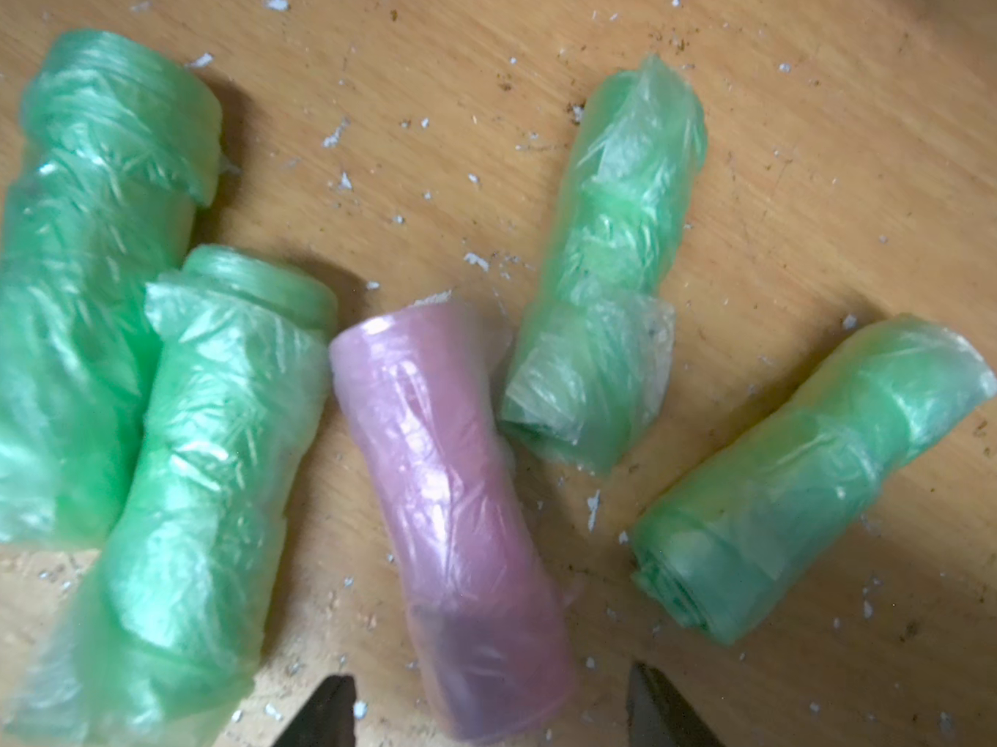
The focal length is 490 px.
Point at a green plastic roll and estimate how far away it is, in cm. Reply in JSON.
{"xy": [732, 534], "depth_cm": 13.2}
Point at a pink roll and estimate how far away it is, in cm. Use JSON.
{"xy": [488, 632], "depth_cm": 11.7}
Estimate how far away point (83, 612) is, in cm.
10.6
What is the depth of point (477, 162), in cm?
16.2
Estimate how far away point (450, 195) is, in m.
0.160
